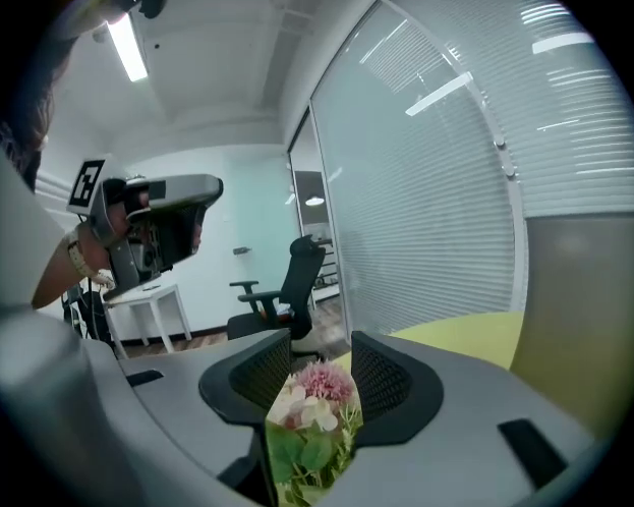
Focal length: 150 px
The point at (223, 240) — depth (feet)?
5.5

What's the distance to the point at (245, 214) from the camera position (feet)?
5.8

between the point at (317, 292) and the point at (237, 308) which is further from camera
point at (317, 292)

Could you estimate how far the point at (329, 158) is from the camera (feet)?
3.5

